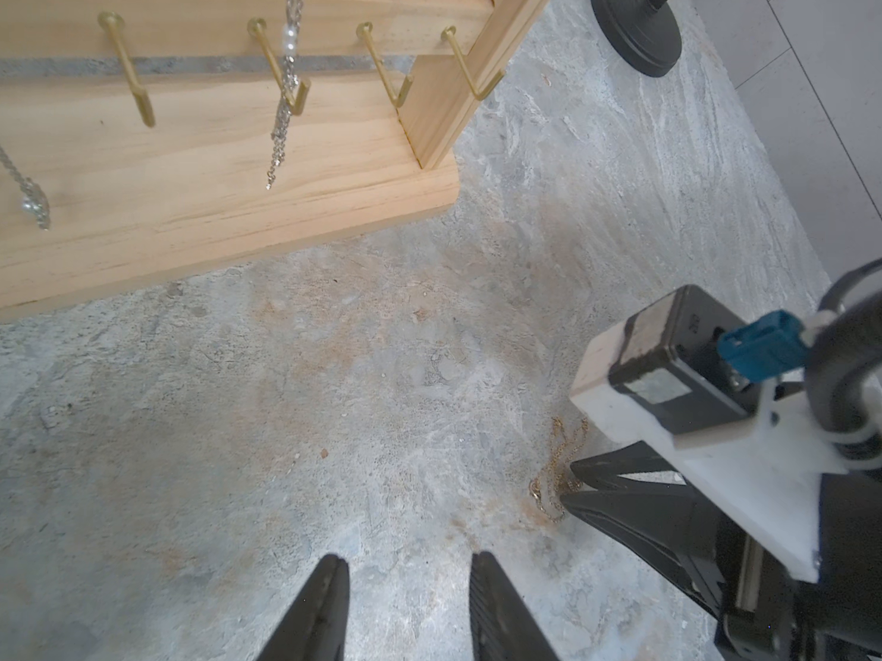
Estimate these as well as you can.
How much further along its pointing direction must the tool tip go to reach the level of the jewelry display stand seen at (162, 206) in meters? Answer in a sentence. The gripper's remaining advance to be level with the jewelry display stand seen at (162, 206) is 0.113 meters.
Is the jewelry display stand seen at (162, 206) sitting left or right of the fingertips? Answer in a sentence. Relative to my fingers, the jewelry display stand seen at (162, 206) is on my left.
wrist camera vertical offset from the tool axis to the jewelry display stand seen at (162, 206)
(Unit: meters) Answer in a sentence. In the wrist view, the vertical jog that puts the tool tip in line with the jewelry display stand seen at (162, 206) is 0.058 meters up.
